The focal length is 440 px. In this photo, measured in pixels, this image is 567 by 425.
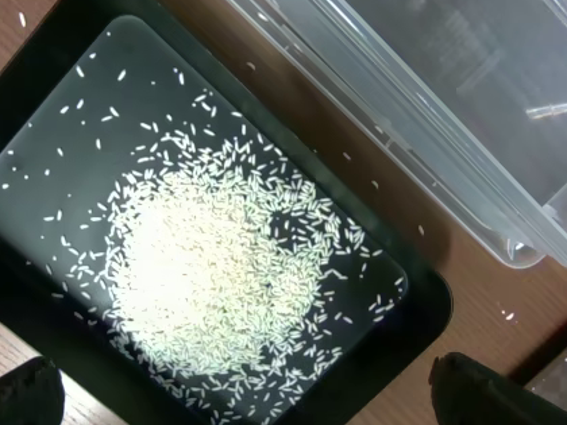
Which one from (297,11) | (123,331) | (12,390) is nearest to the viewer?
(12,390)

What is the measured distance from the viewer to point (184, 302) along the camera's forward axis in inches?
10.90

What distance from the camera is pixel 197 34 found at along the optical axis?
25.5cm

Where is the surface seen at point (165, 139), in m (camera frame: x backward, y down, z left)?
(-0.259, -0.044, 0.071)

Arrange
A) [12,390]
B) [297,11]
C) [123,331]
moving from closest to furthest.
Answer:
[12,390] → [297,11] → [123,331]

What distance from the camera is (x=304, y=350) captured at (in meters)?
0.292

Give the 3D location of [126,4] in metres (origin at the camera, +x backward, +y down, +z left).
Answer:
(-0.240, -0.116, 0.088)

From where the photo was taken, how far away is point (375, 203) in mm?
283

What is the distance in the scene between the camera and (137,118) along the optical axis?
25.6 cm

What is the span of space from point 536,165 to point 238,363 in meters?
0.227

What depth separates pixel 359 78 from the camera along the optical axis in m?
0.265

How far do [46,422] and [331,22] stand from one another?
0.157 metres

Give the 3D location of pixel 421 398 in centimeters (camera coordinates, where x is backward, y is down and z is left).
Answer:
(-31.1, 13.0, -9.5)

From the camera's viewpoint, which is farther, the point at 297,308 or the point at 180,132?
the point at 297,308

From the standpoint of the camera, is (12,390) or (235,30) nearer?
(12,390)

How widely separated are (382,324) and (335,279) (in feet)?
0.148

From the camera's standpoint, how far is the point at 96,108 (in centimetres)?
25.2

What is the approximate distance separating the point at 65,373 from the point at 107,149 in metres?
0.139

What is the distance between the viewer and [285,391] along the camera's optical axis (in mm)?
296

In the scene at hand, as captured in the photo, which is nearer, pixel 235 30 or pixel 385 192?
pixel 235 30

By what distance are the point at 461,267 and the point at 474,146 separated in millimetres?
139

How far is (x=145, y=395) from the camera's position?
0.279 metres

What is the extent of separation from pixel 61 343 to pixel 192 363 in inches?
3.31
